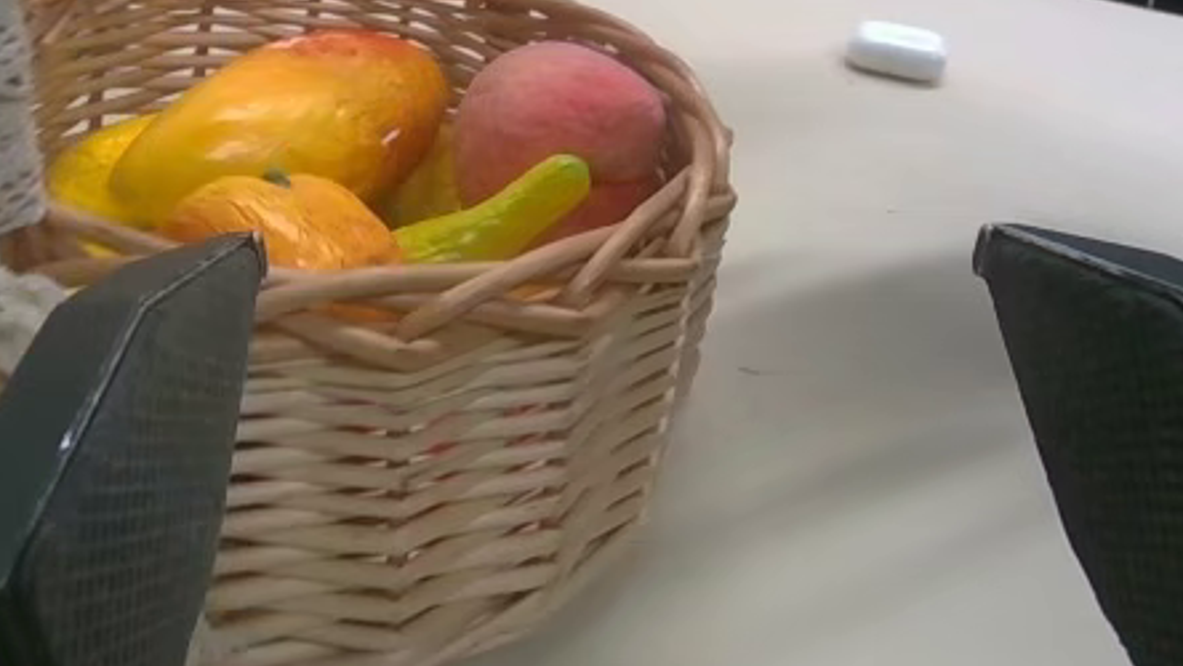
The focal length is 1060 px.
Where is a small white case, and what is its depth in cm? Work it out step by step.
Pixel: (885, 49)
Edges: (851, 40), (945, 61)
Apparent size = √((945 − 851)² + (61 − 40)²) = 96 px
True size ≈ 5.0 cm
Distance = focal length × true size ÷ apparent size = 1060 × 5.0 ÷ 96 = 55.2 cm
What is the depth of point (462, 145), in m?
0.296
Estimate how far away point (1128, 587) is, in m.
0.077
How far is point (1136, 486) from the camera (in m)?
0.076
